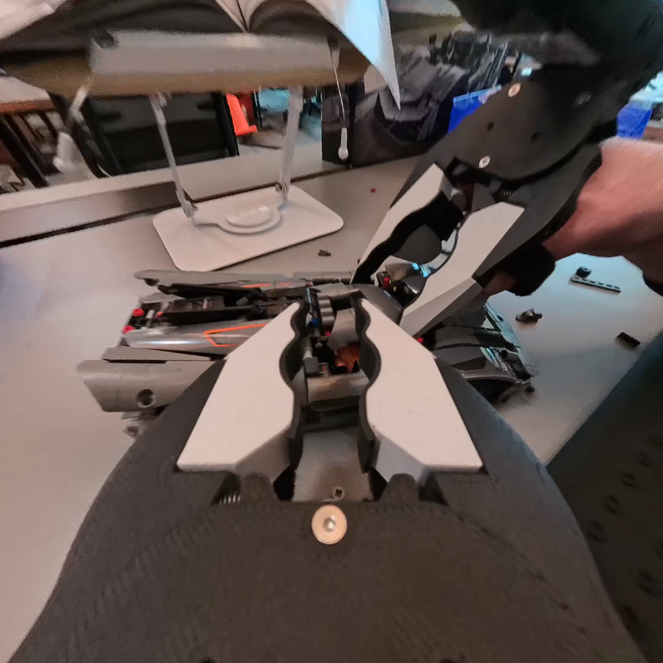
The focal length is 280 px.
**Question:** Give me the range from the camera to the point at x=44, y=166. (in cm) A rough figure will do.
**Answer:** 209 cm.

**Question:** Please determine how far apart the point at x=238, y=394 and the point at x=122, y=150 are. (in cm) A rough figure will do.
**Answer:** 133 cm.

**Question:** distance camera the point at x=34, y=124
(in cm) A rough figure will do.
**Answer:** 264 cm.

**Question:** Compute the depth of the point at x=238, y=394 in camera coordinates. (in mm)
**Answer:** 80 mm.

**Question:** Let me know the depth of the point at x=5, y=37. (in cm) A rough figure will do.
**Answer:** 17 cm.

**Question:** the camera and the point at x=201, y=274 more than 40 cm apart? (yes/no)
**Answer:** No.

